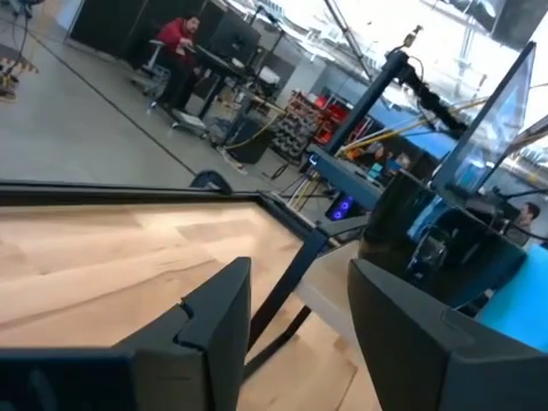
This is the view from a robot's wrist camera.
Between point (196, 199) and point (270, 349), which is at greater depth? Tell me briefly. Ranking point (196, 199) and point (270, 349) by depth, the farther comes out as point (196, 199).
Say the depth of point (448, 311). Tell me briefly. Seen from the camera, point (448, 311) lies at a depth of 0.072 m.
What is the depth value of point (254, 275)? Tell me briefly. From where the picture was taken, point (254, 275) is about 0.484 m away.
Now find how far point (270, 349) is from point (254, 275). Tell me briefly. Point (270, 349) lies at a distance from point (254, 275) of about 0.126 m.
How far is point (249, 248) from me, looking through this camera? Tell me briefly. The camera sees point (249, 248) at a depth of 0.542 m.
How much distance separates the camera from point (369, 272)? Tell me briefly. From the lens, point (369, 272) is about 0.093 m away.
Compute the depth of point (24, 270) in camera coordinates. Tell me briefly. In this image, the depth of point (24, 270) is roughly 0.300 m.
